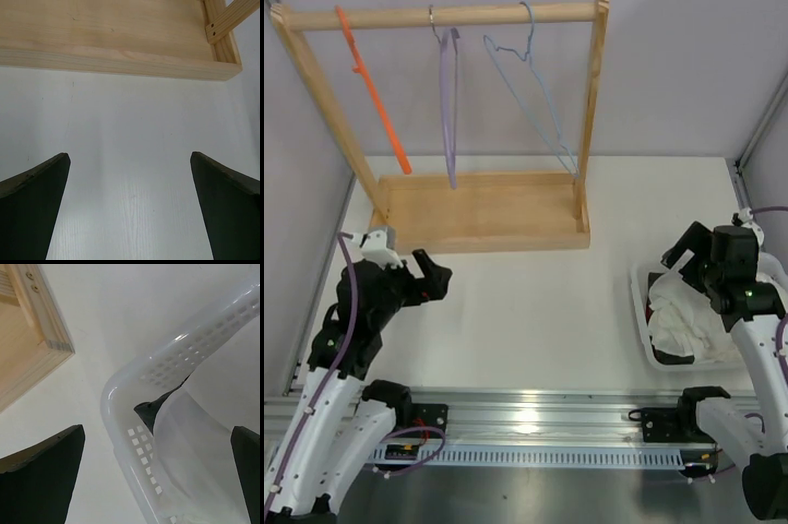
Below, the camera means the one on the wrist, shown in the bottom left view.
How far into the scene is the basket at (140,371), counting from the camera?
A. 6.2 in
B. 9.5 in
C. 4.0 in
B

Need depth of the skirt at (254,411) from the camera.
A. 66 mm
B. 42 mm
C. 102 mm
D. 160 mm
D

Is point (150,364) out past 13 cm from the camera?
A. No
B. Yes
B

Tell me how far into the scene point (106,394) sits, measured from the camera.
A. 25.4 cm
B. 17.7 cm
A

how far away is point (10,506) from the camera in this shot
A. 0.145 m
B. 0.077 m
B

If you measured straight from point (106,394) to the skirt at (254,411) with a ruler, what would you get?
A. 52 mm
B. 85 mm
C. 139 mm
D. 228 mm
C

